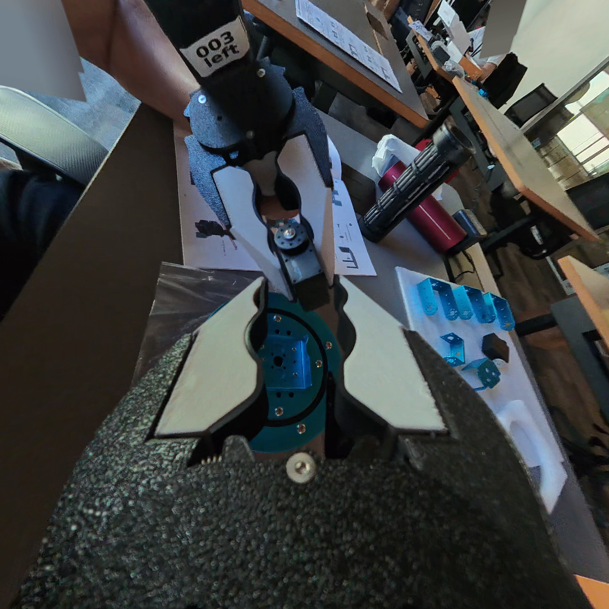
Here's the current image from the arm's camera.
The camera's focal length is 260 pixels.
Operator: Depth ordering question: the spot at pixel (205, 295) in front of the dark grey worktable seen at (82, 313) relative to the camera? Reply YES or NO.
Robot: NO.
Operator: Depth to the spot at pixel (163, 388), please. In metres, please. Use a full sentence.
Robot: The camera sees the spot at pixel (163, 388) at a depth of 0.072 metres.
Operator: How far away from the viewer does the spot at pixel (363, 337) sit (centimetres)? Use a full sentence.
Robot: The depth of the spot at pixel (363, 337) is 9.1 centimetres.
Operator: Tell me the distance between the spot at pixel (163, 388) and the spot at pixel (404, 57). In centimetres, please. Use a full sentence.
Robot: The Euclidean distance from the spot at pixel (163, 388) to the spot at pixel (404, 57) measures 415.4 centimetres.
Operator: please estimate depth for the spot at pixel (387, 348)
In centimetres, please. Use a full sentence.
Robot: From the lens, the spot at pixel (387, 348) is about 8.6 centimetres away.
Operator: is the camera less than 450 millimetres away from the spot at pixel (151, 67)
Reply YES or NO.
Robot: YES.
